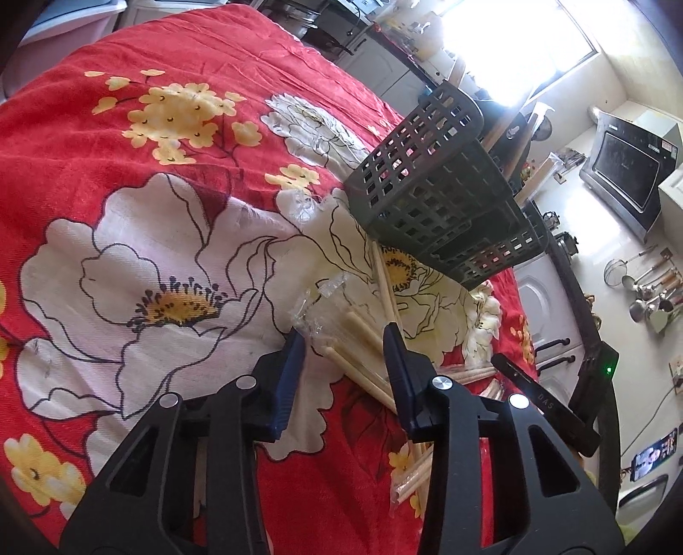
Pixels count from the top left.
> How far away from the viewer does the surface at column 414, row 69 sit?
1.340 meters.
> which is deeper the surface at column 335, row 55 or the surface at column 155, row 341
The surface at column 335, row 55.
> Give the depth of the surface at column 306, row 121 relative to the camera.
0.202 meters.
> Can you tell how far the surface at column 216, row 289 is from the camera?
0.098 meters.
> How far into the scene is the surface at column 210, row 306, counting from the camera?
0.094 meters.
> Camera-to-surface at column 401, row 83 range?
1.439 meters.
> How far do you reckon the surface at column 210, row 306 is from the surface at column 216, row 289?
0.008 meters.
